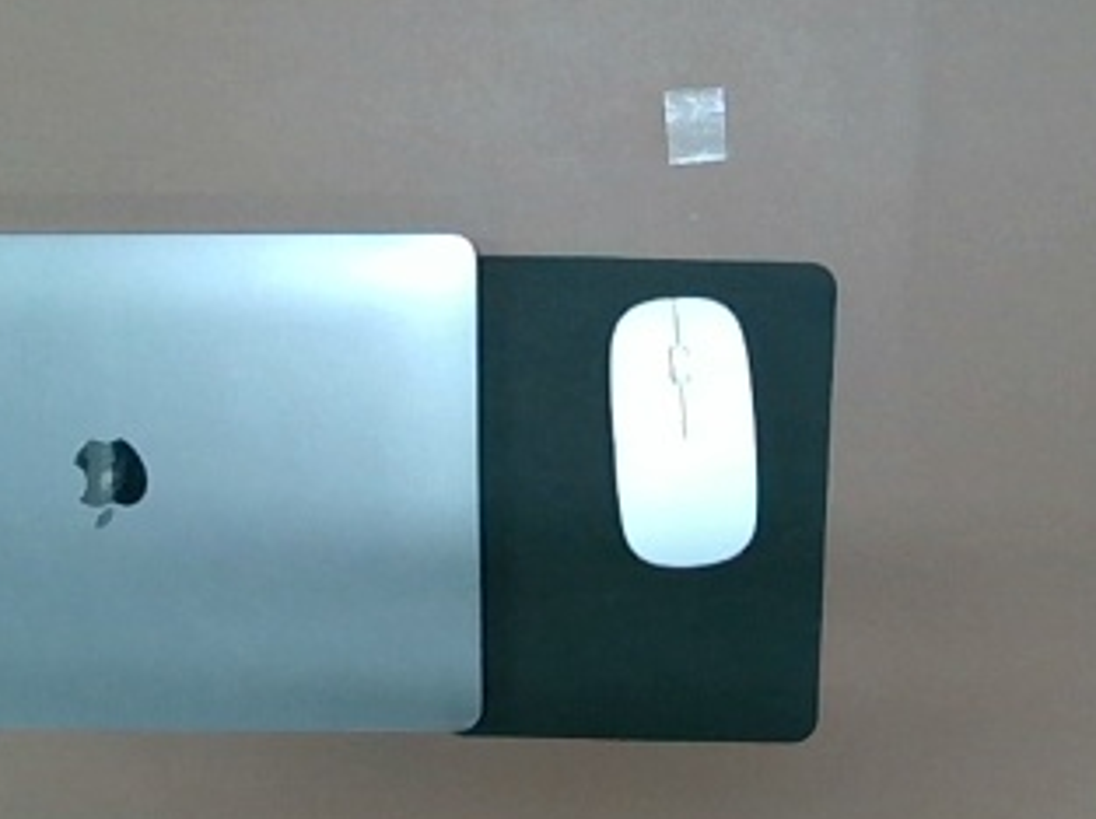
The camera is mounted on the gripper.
False or true: the white mouse is not smaller than the silver laptop in real life?
(1) false
(2) true
Answer: (1)
If one person said the white mouse is left of the silver laptop and another said the silver laptop is left of the white mouse, which claim would be wrong, the first claim or the second claim?
(1) the first claim
(2) the second claim
Answer: (1)
In the camera image, the white mouse is present on which side of the silver laptop: left or right?
(1) right
(2) left
Answer: (1)
Would a negative result for the width of the white mouse minus the width of the silver laptop indicate a calculation mistake?
(1) no
(2) yes
Answer: (1)
